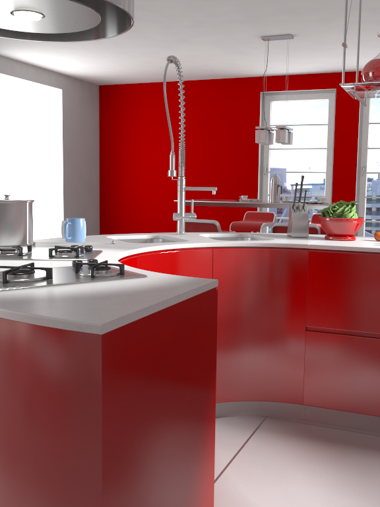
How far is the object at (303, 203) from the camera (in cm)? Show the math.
Edge pixels: (291, 204), (318, 202)
Real size ≈ 24.9 cm
Size in pixels = √((318 - 291)² + (204 - 202)²) = 27 px
Focal length ≈ 590 px
Depth = focal length · real size / size in pixels = 590 · 24.9 / 27 = 544.1 cm
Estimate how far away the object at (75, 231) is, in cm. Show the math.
Edge pixels: (74, 217), (74, 242)
Real size ≈ 10.3 cm
Size in pixels = 242 - 217 = 25 px
Depth = focal length · real size / size in pixels = 590 · 10.3 / 25 = 243.1 cm
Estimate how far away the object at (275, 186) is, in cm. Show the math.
Edge pixels: (276, 173), (275, 202)
Real size ≈ 28.9 cm
Size in pixels = √((276 - 275)² + (202 - 173)²) = 29 px
Depth = focal length · real size / size in pixels = 590 · 28.9 / 29 = 588.0 cm
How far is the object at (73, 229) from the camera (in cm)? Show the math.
Edge pixels: (61, 229), (86, 229)
Real size ≈ 11.0 cm
Size in pixels = 86 - 61 = 25 px
Depth = focal length · real size / size in pixels = 590 · 11.0 / 25 = 259.6 cm
